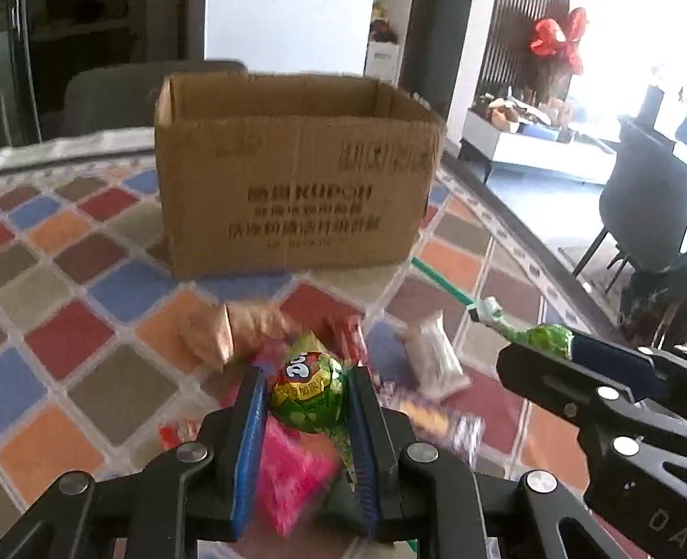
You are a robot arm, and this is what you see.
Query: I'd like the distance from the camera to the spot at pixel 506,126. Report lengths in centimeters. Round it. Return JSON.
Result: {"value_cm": 210}
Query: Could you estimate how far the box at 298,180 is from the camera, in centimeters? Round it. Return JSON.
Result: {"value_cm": 30}
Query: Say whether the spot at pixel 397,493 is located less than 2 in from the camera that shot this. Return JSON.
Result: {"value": false}
